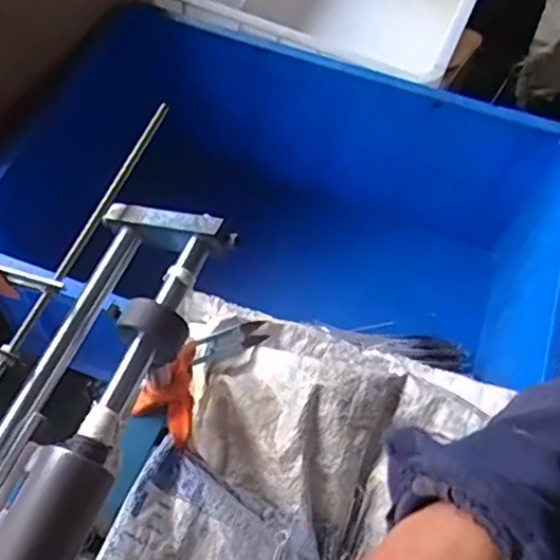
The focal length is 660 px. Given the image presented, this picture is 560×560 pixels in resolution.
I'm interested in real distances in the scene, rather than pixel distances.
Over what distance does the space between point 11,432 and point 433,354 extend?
588 mm

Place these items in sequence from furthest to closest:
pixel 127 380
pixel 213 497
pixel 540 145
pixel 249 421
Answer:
pixel 540 145 → pixel 249 421 → pixel 213 497 → pixel 127 380

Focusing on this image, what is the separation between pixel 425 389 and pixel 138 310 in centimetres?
24.4

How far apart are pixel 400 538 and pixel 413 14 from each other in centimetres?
126.1

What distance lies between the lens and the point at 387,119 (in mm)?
862

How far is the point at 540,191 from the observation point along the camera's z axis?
0.806m

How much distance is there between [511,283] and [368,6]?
2.401 feet

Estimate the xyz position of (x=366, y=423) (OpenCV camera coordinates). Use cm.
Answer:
(6.4, 10.6, 48.6)

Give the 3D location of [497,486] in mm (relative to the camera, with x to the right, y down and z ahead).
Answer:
(73, 70, 223)

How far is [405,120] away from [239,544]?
59.6 centimetres

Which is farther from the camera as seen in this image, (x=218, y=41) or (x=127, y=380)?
(x=218, y=41)

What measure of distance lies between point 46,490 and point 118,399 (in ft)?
0.203

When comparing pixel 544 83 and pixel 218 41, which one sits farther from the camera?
pixel 544 83

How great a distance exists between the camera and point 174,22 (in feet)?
2.925

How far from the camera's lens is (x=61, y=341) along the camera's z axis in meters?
0.409

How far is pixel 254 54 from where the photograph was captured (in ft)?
2.820

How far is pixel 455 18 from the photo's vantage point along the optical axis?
4.203 feet

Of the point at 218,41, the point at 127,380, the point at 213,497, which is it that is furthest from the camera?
the point at 218,41

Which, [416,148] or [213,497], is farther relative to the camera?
[416,148]

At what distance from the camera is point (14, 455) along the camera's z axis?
1.109ft

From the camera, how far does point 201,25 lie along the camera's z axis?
87.2 cm

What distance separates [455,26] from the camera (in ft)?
4.069

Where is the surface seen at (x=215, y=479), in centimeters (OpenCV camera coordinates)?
(-4.5, 13.8, 45.2)
